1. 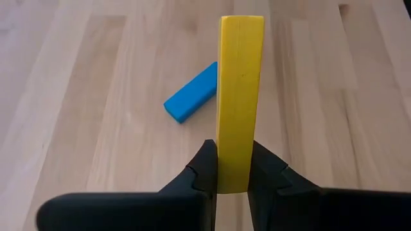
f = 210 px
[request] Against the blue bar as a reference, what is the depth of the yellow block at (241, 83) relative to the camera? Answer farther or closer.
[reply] closer
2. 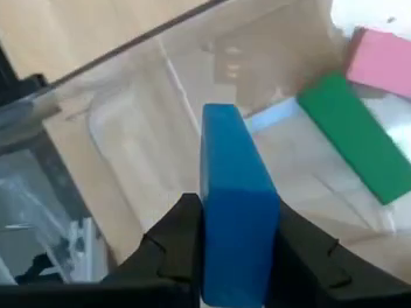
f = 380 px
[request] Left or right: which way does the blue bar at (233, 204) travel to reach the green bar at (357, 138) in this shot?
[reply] right
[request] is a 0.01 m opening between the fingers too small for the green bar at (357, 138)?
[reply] Yes
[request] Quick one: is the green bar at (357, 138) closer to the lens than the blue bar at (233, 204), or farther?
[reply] farther
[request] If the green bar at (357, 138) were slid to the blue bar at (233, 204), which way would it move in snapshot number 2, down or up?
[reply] down
